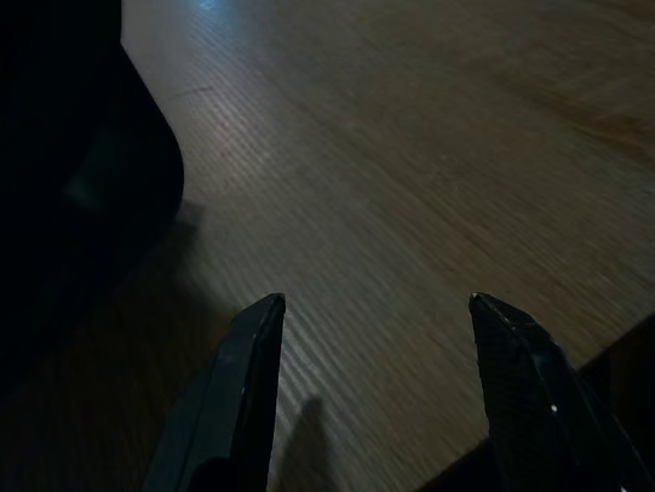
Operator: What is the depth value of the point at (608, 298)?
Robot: It's roughly 14.0 centimeters from the lens.
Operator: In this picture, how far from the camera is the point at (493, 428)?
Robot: About 9.0 centimeters.
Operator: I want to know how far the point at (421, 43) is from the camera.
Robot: Roughly 26.2 centimeters.
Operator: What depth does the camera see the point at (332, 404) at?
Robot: Looks like 12.5 centimeters.
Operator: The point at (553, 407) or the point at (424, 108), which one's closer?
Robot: The point at (553, 407) is in front.
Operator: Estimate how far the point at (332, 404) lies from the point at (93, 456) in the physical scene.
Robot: Close to 6.2 centimeters.
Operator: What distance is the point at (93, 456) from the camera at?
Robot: The depth is 12.3 centimeters.
